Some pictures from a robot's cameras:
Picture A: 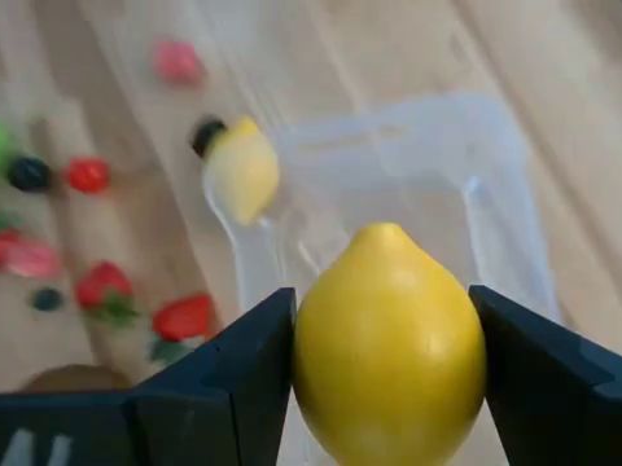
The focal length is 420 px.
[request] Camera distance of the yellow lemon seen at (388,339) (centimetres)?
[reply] 7.6
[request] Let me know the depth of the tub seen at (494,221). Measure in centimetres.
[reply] 24.7
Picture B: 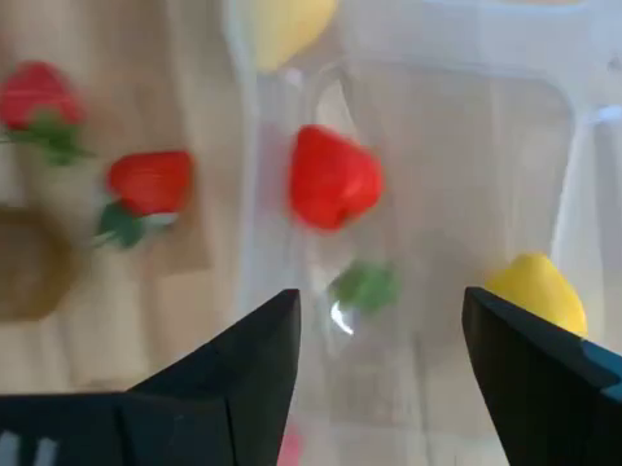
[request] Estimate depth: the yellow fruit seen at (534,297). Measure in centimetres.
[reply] 14.6
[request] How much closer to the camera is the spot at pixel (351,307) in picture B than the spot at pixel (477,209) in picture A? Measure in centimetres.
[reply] 4.7
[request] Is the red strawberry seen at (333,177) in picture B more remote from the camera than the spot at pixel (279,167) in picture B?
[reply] No
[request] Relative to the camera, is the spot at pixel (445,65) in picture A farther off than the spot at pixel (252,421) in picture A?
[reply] Yes
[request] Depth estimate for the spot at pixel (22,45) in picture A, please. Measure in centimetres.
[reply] 33.5
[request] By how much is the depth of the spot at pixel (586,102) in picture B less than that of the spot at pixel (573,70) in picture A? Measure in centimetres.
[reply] 7.7
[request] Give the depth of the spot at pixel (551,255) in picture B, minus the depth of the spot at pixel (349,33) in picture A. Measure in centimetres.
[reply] -9.6
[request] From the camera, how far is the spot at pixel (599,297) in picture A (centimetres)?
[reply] 23.0
